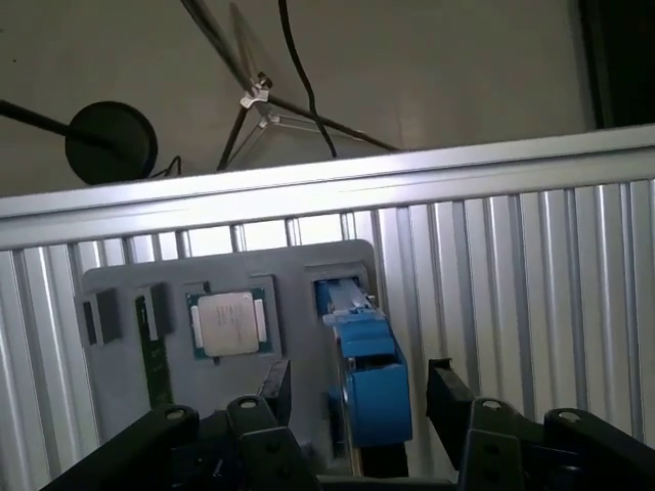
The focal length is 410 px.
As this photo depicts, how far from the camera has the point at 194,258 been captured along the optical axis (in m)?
0.29

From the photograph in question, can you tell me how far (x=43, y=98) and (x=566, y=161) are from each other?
133.2 centimetres

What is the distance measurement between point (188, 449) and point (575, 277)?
29.6cm

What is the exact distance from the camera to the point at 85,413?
296 millimetres

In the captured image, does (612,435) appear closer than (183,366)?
Yes

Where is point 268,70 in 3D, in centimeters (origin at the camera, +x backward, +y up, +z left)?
(-112.1, 50.3, 16.2)

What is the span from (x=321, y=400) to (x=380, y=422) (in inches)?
6.56

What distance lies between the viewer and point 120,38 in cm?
111.8

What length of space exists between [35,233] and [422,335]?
291 mm

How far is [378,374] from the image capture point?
13.3 centimetres

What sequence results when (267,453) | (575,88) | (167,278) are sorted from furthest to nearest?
(575,88) → (167,278) → (267,453)

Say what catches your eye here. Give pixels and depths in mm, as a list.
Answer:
- disk (370, 352): 137 mm
- square chip (228, 322): 274 mm
- grey fixture (307, 262): 286 mm

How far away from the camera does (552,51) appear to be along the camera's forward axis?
111.6 cm

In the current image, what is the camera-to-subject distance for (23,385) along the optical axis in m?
0.30

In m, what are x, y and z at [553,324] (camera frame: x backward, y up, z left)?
(-0.298, -0.055, -0.168)

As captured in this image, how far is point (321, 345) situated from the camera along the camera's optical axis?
0.944 feet

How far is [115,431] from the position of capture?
0.29 metres
